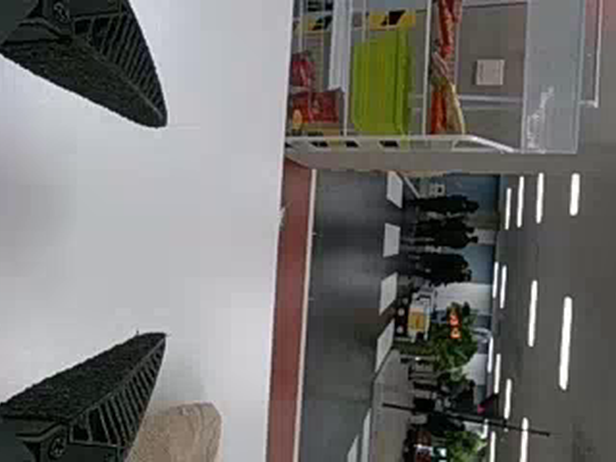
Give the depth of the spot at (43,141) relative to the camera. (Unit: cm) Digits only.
24.4
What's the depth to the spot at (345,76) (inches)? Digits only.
67.6
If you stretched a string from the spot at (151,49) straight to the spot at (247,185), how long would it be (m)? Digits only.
0.186
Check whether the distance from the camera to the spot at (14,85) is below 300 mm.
yes
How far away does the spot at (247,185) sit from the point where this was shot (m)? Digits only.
0.477
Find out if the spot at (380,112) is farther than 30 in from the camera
yes
